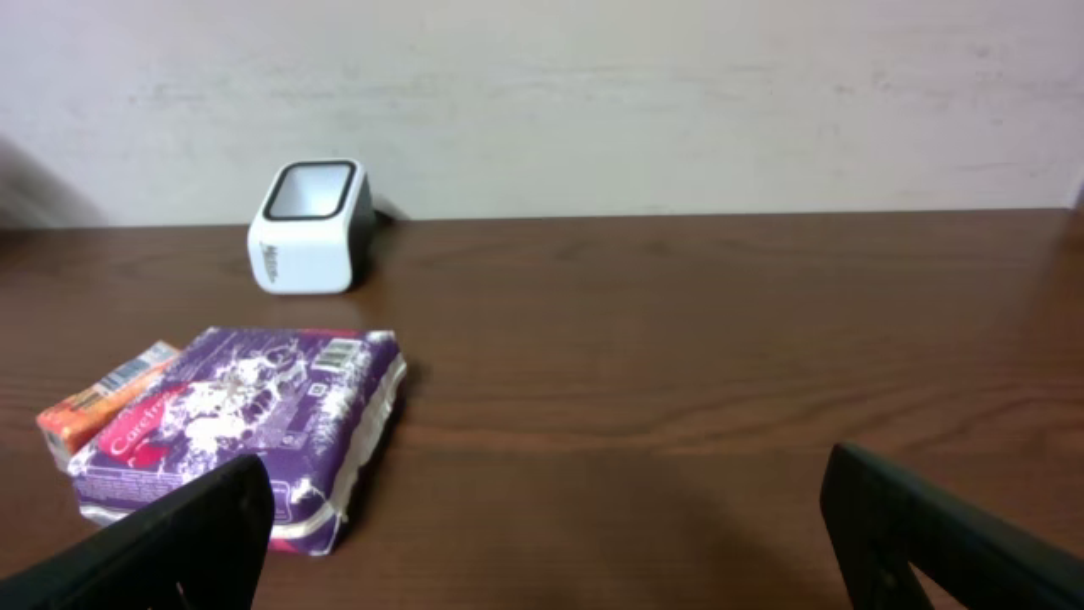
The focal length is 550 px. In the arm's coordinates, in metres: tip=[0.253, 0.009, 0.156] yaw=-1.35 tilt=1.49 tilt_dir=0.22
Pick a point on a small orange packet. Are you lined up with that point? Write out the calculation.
Small orange packet: at (73, 421)
Where the gripper would land if lowered straight down: below the picture
Gap right in the picture ≈ -0.248 m
Gap up in the picture ≈ 0.150 m
Picture right, in the arm's axes = (cos(yaw), sin(yaw)) = (cos(-1.35), sin(-1.35)) = (0.219, -0.976)
Picture up, in the arm's axes = (-sin(yaw), cos(yaw)) = (0.976, 0.219)
Move = gap right × picture right + gap up × picture up = -0.248 × (0.219, -0.976) + 0.150 × (0.976, 0.219) = (0.092, 0.275) m
New position = tip + move = (0.253, 0.009) + (0.092, 0.275) = (0.345, 0.284) m
Length of the move = √(0.092² + 0.275²) = 0.290 m
Lined up (within 0.02 m)? 0.290 ≥ 0.02, so no
